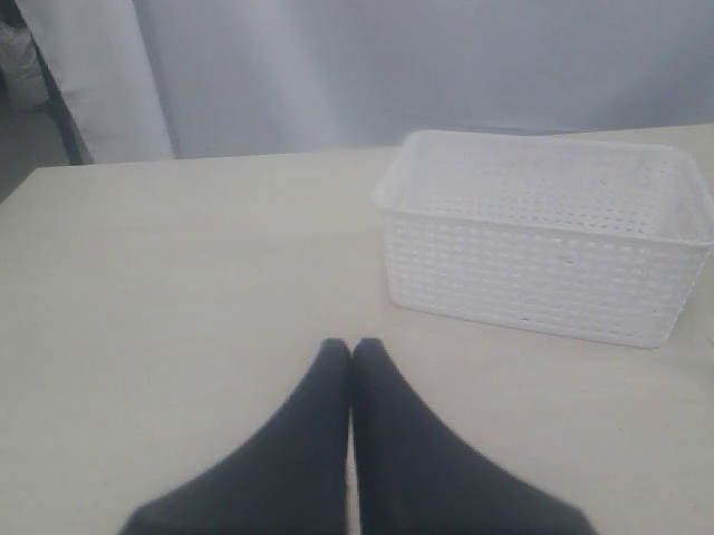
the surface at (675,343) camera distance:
37.7 centimetres
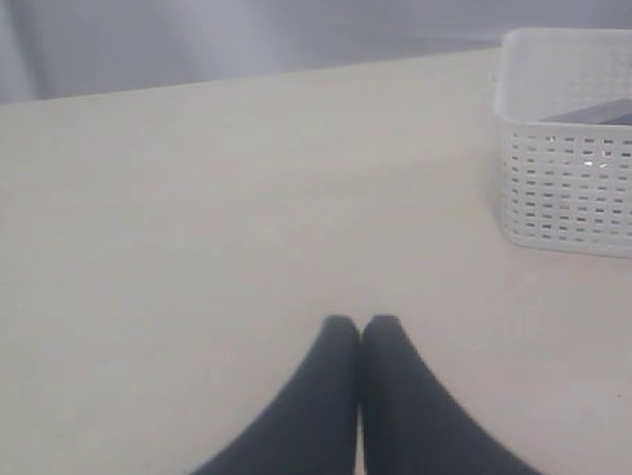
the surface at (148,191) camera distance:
51.5 centimetres
